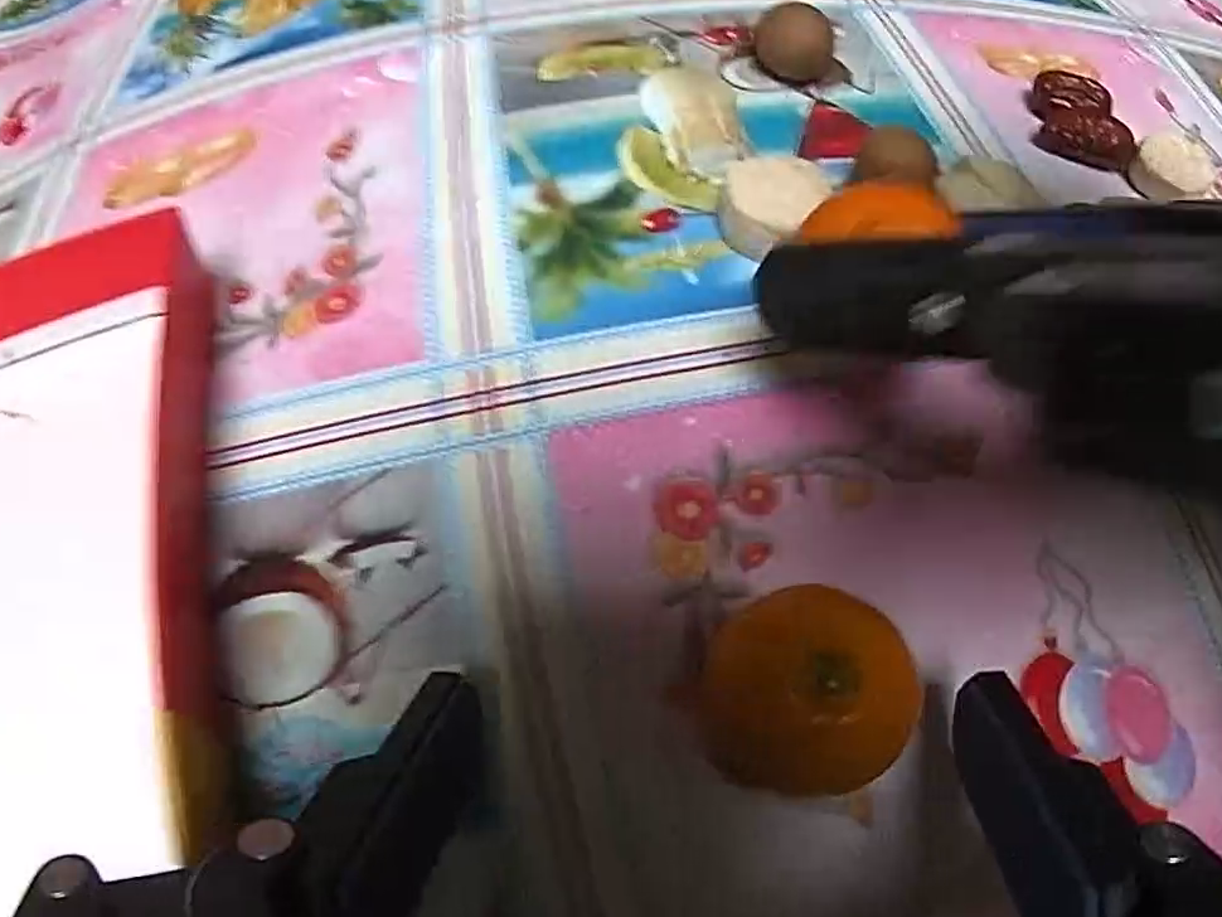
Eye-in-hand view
which is nearer, the orange or the tabletop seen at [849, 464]
Pretty sure it's the orange.

Is the orange small enough across to fit a 57 millimetres opening?
Yes.

Let me know the depth of the red box. Give it in mm.
It's 114 millimetres away.

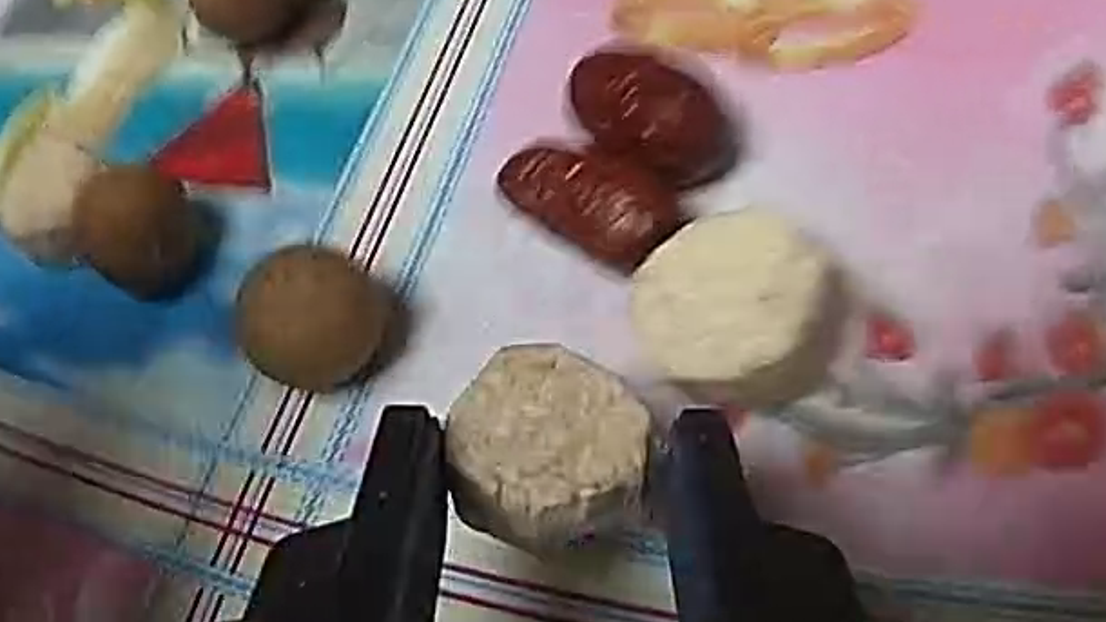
which is nearer, the brown ball or the pale round cake
Pretty sure it's the pale round cake.

Is the brown ball small enough across to fit a 9 millimetres opening?
No.

